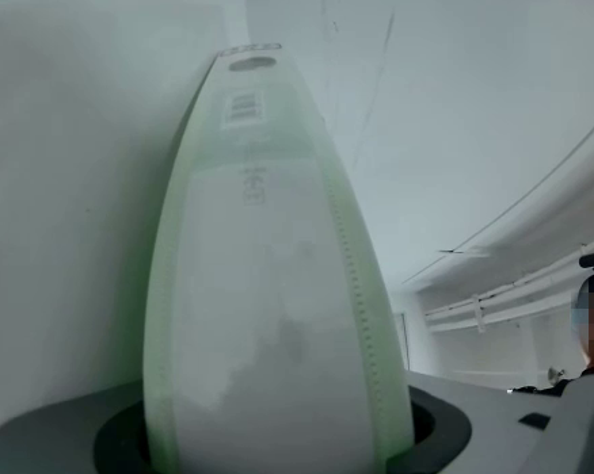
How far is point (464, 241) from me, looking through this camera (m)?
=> Looks like 1.105 meters.
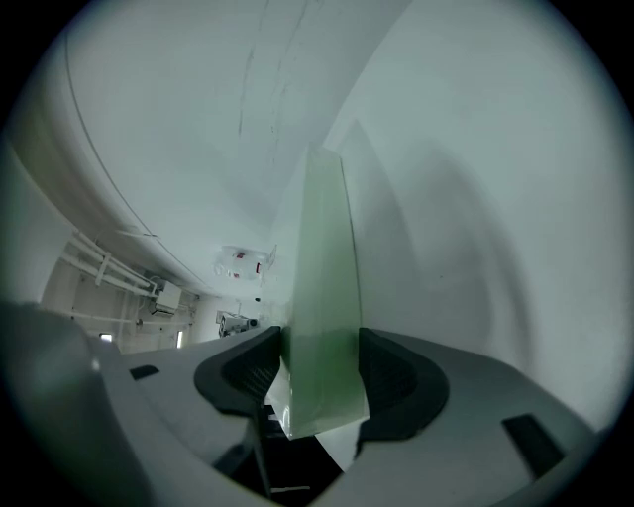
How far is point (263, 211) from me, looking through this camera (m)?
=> Looks like 0.908 meters.
